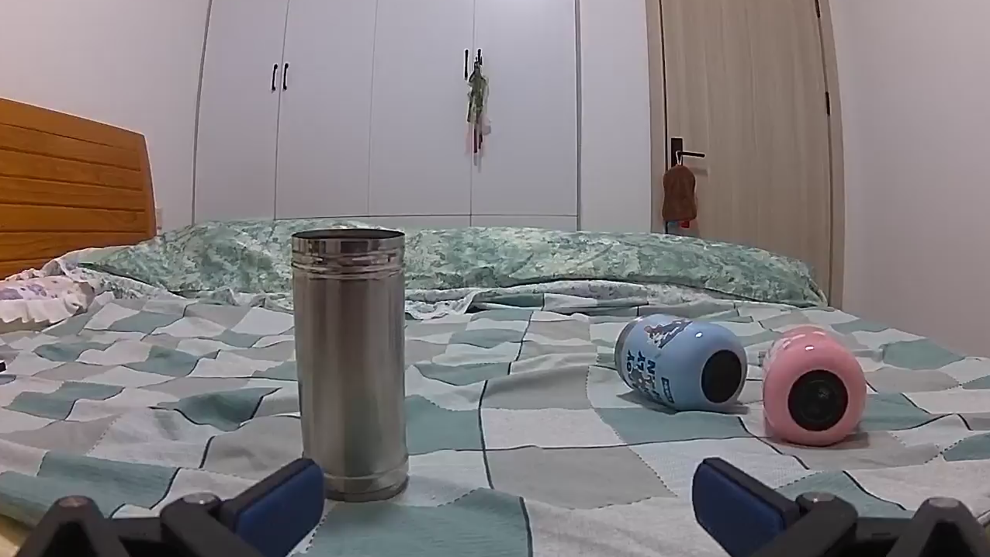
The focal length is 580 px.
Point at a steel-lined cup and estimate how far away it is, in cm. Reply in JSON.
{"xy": [347, 274], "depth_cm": 28.1}
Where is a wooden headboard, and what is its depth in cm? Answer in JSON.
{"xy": [41, 193], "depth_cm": 123.6}
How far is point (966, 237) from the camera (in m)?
1.479
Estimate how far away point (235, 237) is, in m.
1.254
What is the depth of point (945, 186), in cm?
157.2
